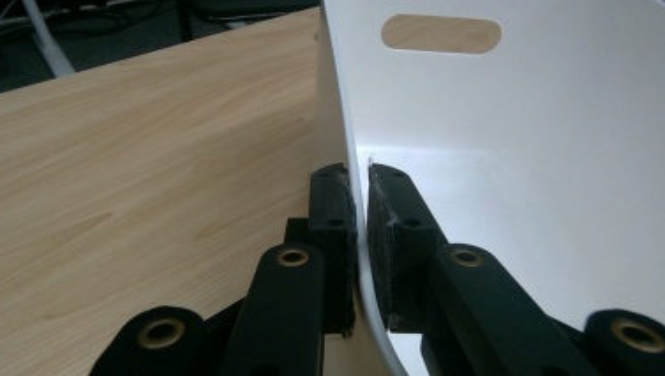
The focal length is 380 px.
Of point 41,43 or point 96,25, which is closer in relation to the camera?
point 41,43

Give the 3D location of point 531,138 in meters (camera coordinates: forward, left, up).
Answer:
(0.289, -0.148, 0.037)

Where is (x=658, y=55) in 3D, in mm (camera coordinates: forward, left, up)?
(220, -184, 75)

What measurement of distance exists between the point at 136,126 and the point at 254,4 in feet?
2.466

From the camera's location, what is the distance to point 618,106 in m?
0.240

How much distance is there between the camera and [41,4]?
1600 mm

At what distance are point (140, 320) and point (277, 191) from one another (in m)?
0.226

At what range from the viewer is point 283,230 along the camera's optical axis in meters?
0.261

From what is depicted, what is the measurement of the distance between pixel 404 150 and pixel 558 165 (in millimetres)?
108

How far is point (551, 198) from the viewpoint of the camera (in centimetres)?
27.4

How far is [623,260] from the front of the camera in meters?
0.231

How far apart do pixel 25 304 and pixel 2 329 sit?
0.048 feet

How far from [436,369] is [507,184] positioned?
246 mm

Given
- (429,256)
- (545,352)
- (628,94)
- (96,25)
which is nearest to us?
(545,352)

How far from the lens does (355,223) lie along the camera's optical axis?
0.088 meters

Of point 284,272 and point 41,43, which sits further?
point 41,43

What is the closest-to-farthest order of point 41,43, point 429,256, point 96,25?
point 429,256
point 41,43
point 96,25

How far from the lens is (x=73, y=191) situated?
266mm

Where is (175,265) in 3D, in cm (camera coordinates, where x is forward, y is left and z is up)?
(23.4, 9.7, -4.8)

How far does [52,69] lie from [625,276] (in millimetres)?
1766

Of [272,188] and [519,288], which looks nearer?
[519,288]

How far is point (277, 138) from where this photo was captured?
328 mm

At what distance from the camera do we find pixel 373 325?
7.4cm
